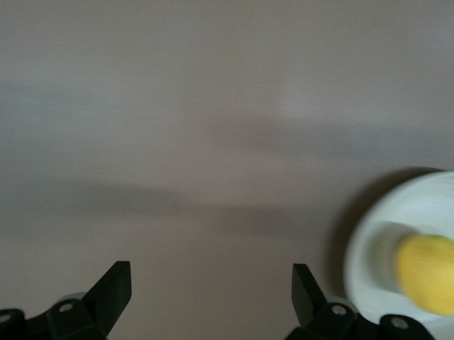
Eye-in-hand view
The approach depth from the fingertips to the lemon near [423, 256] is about 0.083 meters.
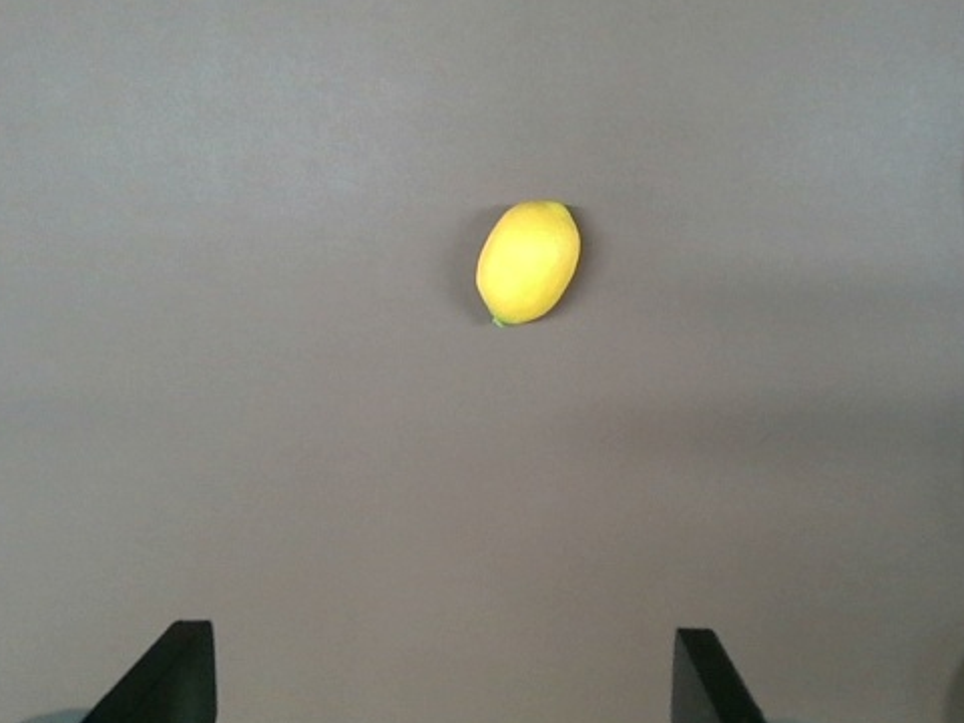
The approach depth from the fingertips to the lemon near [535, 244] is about 0.351 meters.
